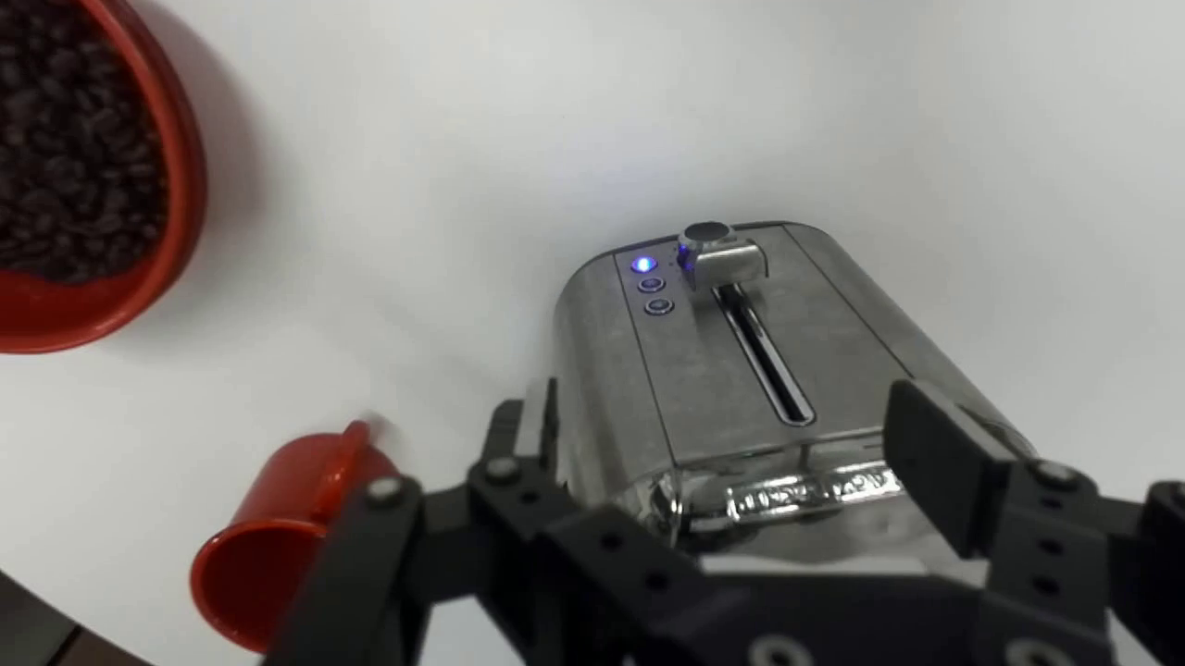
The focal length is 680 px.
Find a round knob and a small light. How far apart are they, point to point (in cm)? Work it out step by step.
Round knob: pixel (707, 232), depth ≈ 27.8 cm
Small light: pixel (644, 265), depth ≈ 29.8 cm
Difference across the image ≈ 2.7 cm
Depth difference = 29.8 − 27.8 = 2.0 cm
Straight-line distance = √(difference across the image² + depth difference²) = √(2.7² + 2.0²) = 3.4 cm
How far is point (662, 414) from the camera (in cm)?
21.3
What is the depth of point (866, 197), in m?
0.335
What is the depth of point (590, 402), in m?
0.236
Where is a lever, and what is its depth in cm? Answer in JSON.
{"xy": [730, 266], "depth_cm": 26.2}
